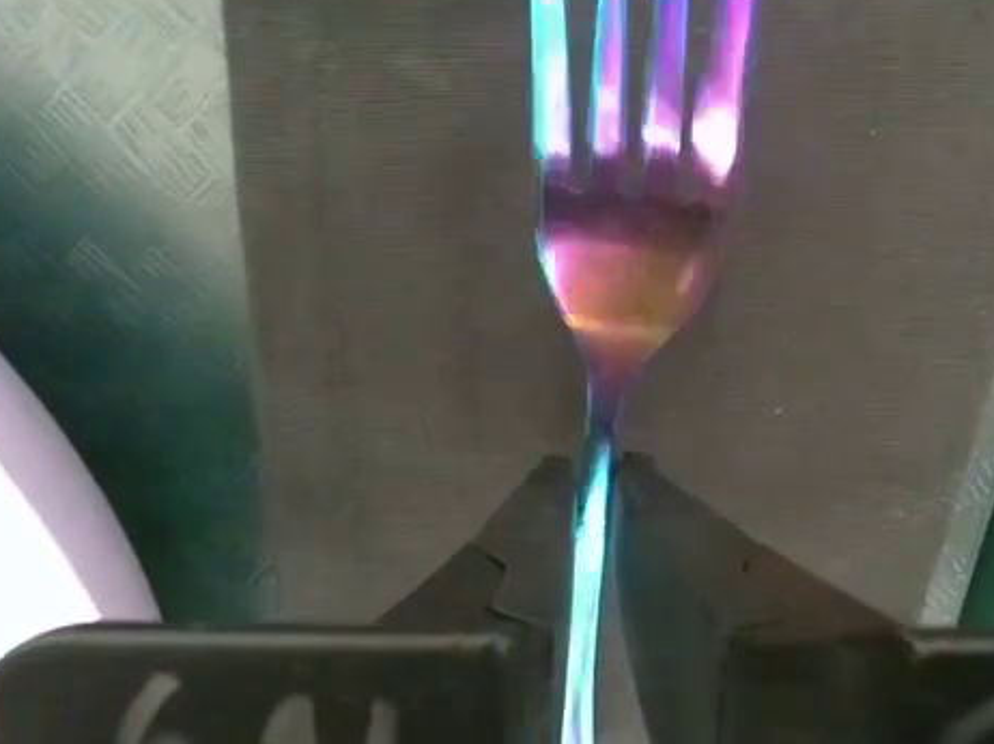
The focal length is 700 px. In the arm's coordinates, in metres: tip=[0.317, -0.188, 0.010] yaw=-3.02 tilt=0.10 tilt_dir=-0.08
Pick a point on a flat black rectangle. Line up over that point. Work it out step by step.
Flat black rectangle: at (390, 293)
Spot straight below the gripper: (592, 436)
Offset right in the image ≈ -0.035 m
Offset up in the image ≈ 0.025 m
Image right, in the arm's axes = (cos(yaw), sin(yaw)) = (cos(-3.02), sin(-3.02)) = (-0.993, -0.121)
Image up, in the arm's axes = (-sin(yaw), cos(yaw)) = (0.121, -0.993)
Move = offset right × image right + offset up × image up = -0.035 × (-0.993, -0.121) + 0.025 × (0.121, -0.993) = (0.038, -0.021) m
New position = tip + move = (0.317, -0.188) + (0.038, -0.021) = (0.355, -0.209) m
Length of the move = √(0.038² + (-0.021)²) = 0.043 m
Lined up to begin with (within 0.02 m)? 0.043 ≥ 0.02, so no
